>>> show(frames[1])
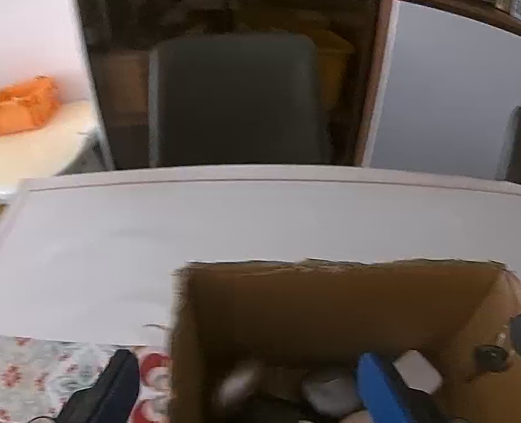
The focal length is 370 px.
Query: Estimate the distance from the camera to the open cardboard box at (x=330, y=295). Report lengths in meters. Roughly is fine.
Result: 0.23
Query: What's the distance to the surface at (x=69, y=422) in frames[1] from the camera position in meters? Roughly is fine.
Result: 0.06
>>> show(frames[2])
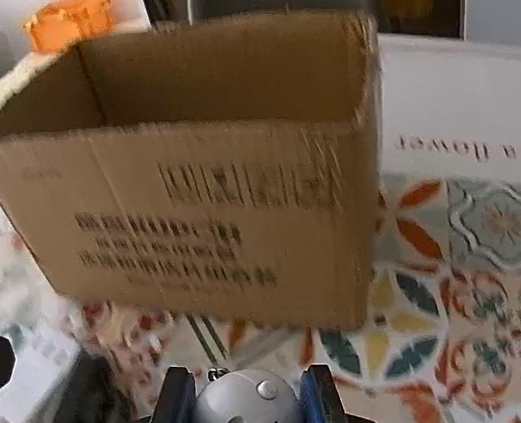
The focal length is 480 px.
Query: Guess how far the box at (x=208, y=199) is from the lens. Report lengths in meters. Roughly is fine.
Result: 0.23
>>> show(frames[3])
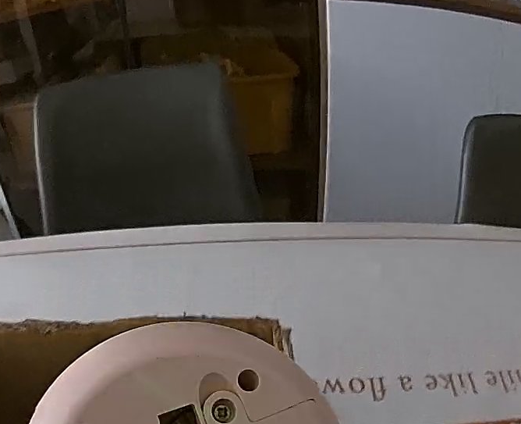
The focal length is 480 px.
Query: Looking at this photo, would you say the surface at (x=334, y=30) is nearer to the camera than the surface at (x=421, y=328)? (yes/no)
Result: no
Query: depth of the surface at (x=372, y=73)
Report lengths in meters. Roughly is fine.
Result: 0.95
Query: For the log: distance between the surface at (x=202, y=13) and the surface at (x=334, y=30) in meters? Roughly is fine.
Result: 0.32
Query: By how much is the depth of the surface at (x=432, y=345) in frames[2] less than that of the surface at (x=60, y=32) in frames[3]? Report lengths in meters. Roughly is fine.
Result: 0.74
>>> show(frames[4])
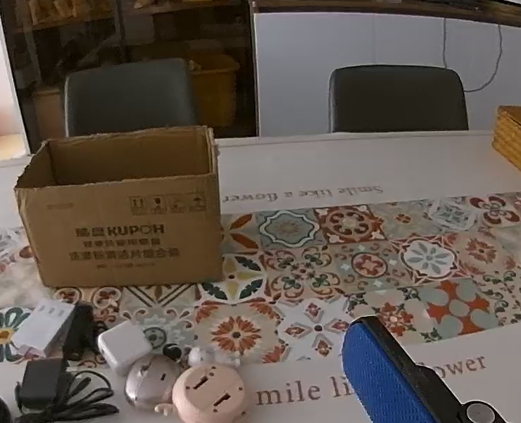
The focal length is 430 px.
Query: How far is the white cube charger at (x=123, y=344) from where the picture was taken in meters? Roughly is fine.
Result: 0.40
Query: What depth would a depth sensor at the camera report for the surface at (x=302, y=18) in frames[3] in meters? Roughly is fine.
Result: 1.07
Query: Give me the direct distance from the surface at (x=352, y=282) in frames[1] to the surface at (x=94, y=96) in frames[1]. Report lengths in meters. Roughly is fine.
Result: 1.06
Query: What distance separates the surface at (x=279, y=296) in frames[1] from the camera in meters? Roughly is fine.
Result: 0.23
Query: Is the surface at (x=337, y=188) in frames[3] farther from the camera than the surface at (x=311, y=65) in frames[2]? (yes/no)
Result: yes
